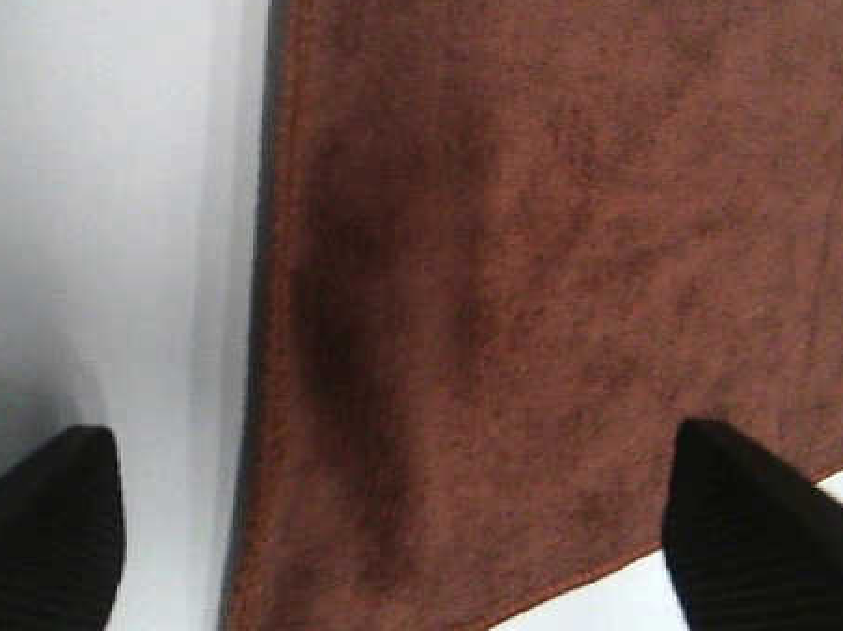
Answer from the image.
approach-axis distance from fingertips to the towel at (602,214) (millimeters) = 77
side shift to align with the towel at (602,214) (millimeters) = right by 45
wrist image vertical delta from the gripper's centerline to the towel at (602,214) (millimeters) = up by 12
